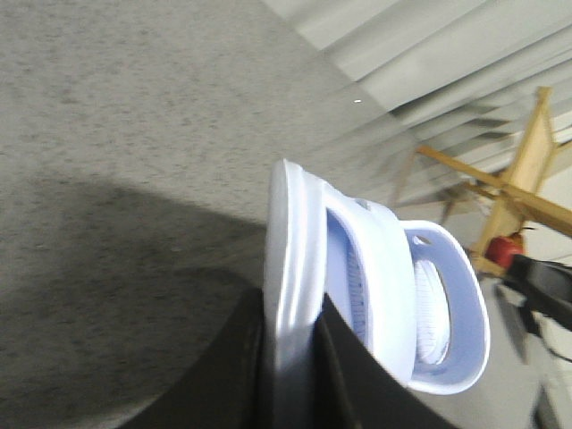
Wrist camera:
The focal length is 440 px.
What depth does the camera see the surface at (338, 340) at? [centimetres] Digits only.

8.7

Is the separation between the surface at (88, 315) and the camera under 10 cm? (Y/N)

N

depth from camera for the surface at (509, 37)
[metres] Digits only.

0.733

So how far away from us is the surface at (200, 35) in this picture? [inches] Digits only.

14.6

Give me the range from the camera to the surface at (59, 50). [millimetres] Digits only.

240

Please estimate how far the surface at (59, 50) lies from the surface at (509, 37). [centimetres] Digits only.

71.9

